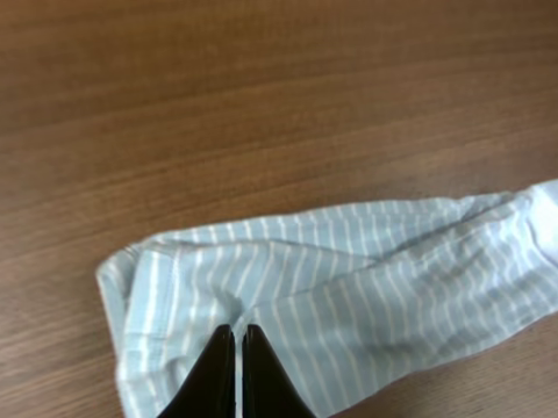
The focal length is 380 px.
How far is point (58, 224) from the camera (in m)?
0.214
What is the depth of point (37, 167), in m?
0.218
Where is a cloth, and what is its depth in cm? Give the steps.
Pixel: (383, 286)
Edges: (346, 204), (374, 391)
Size in the image = √((374 - 346)² + (391 - 204)²) = 189 px
Physical size ≈ 11.4 cm
Depth = focal length · physical size / size in the image = 380 · 11.4 / 189 = 22.9 cm
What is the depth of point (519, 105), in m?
0.278
